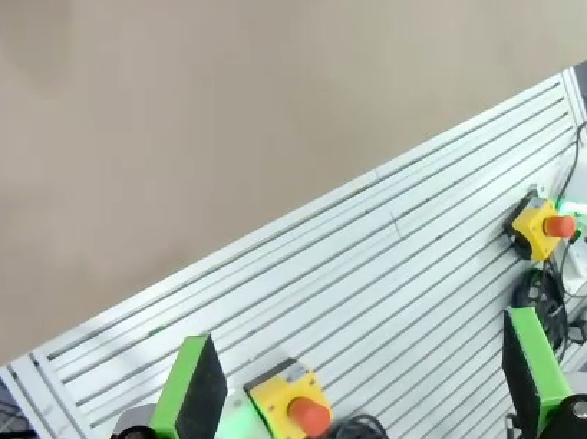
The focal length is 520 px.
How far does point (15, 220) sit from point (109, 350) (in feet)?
0.735

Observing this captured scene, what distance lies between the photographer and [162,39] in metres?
0.417

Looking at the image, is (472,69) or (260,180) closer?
(260,180)

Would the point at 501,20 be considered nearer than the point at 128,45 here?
No

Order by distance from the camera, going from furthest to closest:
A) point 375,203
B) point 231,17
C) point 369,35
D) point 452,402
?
point 452,402 → point 375,203 → point 369,35 → point 231,17

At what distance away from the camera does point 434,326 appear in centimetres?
74.8

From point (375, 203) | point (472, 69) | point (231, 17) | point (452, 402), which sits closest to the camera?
point (231, 17)

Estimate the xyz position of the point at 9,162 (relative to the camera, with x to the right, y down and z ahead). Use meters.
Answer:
(-0.224, -0.041, 0.367)

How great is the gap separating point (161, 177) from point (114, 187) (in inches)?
1.62

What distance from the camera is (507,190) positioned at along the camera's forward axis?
0.807 m

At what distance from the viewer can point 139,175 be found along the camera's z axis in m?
0.416

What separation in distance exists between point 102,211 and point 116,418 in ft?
0.902

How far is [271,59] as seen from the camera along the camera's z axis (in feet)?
1.520

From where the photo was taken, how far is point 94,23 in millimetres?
388

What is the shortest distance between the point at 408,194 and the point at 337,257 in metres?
0.140

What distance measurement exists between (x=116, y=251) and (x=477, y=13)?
49.3 cm

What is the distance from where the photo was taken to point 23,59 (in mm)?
365

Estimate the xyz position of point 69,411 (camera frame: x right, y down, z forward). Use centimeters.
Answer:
(-25.3, 21.4, 52.1)

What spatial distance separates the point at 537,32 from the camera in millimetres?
638

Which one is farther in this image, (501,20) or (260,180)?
(501,20)

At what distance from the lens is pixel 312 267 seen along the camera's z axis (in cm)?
65.2

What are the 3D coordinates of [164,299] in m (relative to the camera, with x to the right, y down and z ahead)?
(-0.146, 0.090, 0.571)

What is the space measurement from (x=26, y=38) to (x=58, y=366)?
0.341m
